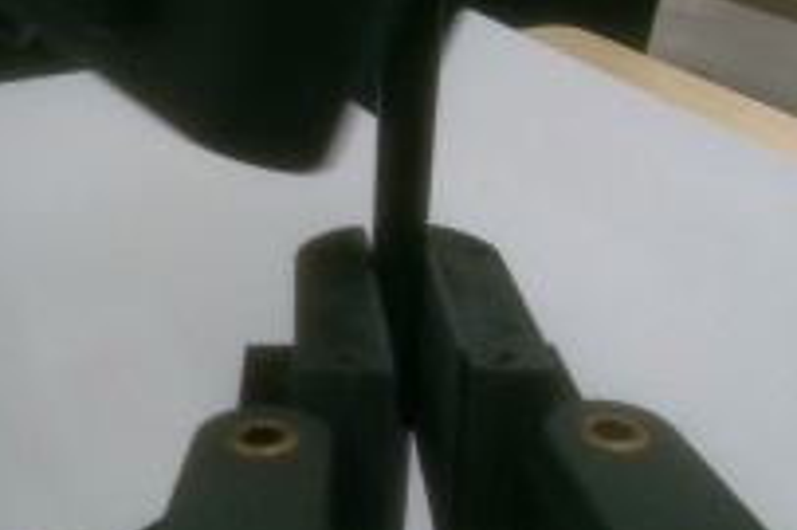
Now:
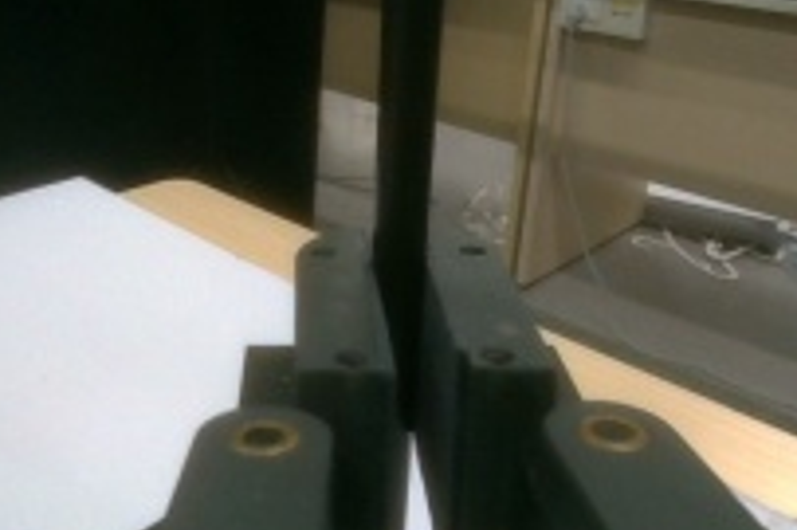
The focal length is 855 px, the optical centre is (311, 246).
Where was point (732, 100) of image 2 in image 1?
out of view
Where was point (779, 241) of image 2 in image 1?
out of view
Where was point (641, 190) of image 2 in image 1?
out of view
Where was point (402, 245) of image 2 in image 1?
on the gripper
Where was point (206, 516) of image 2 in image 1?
on the gripper
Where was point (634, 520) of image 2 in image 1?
on the gripper
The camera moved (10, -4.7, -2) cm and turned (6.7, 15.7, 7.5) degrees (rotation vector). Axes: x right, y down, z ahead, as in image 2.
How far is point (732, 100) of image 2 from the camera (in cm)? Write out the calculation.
Match in image 1: out of view, so can't triangulate
Depth by eye ≈ 142.3 cm
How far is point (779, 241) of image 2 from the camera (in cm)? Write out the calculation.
Match in image 1: out of view, so can't triangulate
Depth by eye ≈ 206.3 cm
